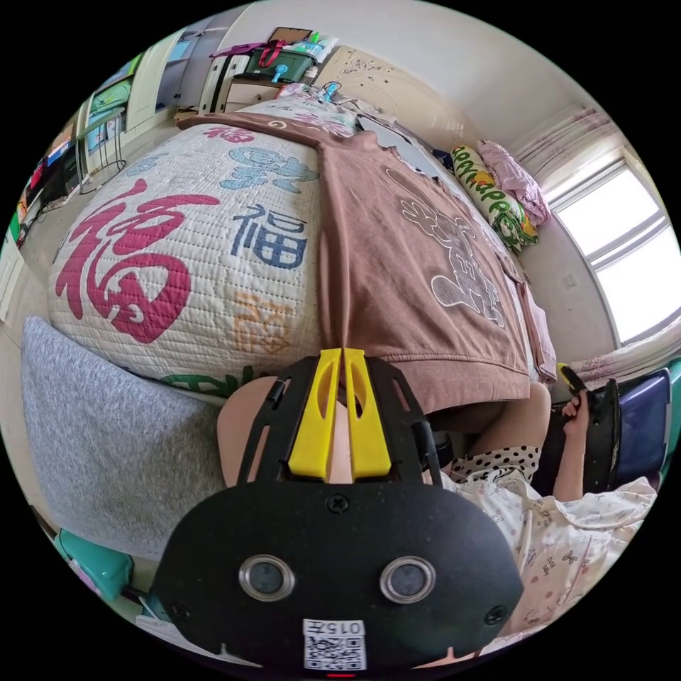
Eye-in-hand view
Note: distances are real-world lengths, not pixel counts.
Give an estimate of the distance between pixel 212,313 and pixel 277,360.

4.0 in

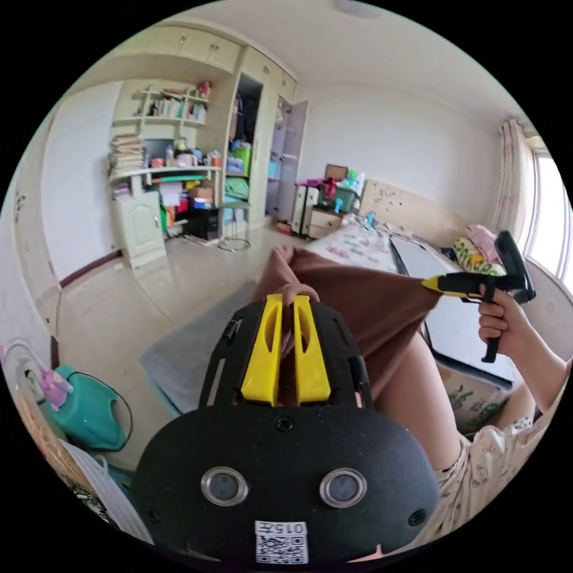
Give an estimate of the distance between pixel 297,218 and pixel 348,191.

37.1 in

